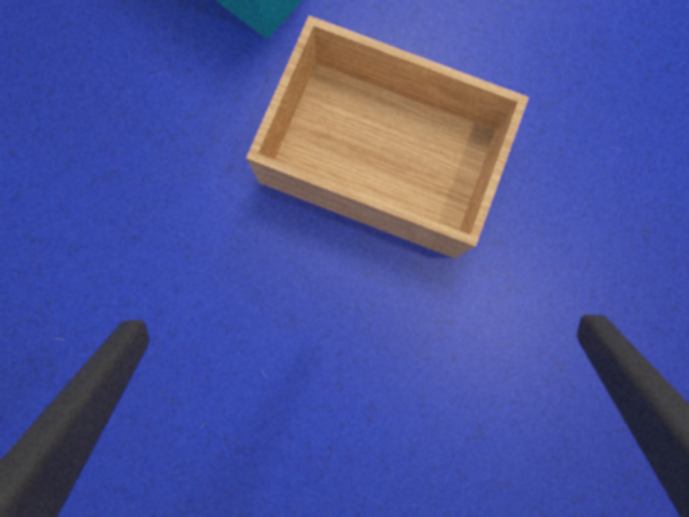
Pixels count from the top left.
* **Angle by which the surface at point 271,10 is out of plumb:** 0 degrees
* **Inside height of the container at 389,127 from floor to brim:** 3.7 centimetres
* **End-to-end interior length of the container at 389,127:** 11.1 centimetres
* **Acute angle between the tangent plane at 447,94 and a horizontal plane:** 90 degrees
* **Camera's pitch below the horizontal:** 81 degrees
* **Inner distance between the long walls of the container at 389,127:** 7.4 centimetres
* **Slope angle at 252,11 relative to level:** 90 degrees
